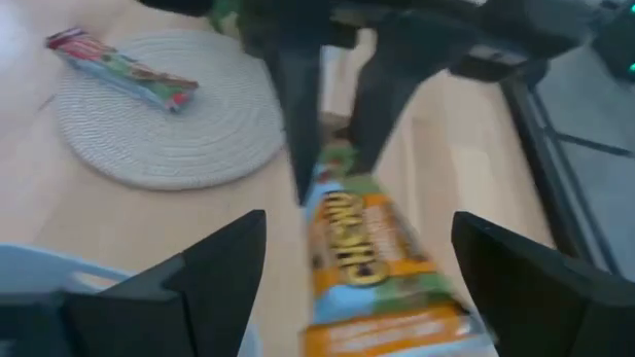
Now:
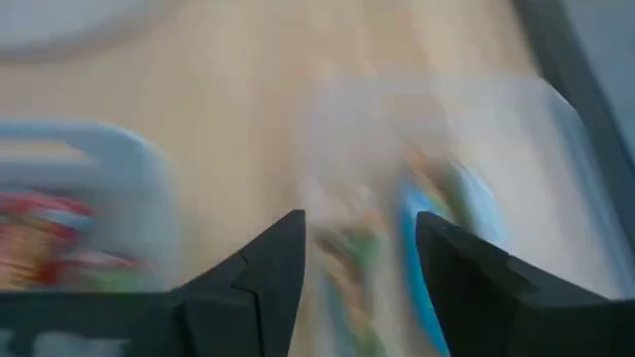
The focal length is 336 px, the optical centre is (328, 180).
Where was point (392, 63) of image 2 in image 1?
[440, 258]
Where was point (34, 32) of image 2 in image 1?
[167, 176]
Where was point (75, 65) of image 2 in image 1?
[186, 206]
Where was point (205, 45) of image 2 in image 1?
[289, 211]
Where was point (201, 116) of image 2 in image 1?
[271, 273]
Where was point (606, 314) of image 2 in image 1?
on the gripper
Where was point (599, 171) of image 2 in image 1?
out of view
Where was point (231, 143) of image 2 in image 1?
[290, 305]
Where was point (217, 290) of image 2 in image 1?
on the gripper
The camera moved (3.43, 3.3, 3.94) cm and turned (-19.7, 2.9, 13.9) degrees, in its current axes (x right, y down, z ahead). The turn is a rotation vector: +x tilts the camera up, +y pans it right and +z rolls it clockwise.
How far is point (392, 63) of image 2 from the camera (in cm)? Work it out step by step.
Same point in image 1: (440, 258)
Lens distortion: small
Without the rotation = (440, 258) rotated by (19.7, -2.9, -13.9) degrees = (422, 115)
Parallax in y = 115 − 63 = 52 px
Pixels from centre = 115 − 180 = -65 px
Depth = (focal length × move down − pixels from centre × move ahead) / parallax = (336 × 3.3 − (-65) × 3.94) / 52 = (1108.8 − (-256.1)) / 52 = 1364.9 / 52 = 26.2 cm
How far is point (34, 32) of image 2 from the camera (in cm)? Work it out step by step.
Same point in image 1: (167, 176)
Lens distortion: small
Without the rotation = (167, 176) rotated by (19.7, -2.9, -13.9) degrees = (127, 100)
Parallax in x = 127 − 34 = 93 px
Pixels from centre = 127 − 328 = -201 px
Depth = (focal length × move right − pixels from centre × move ahead) / parallax = (336 × 3.43 − (-201) × 3.94) / 93 = (1152.48 − (-791.94)) / 93 = 1944.42 / 93 = 20.9 cm
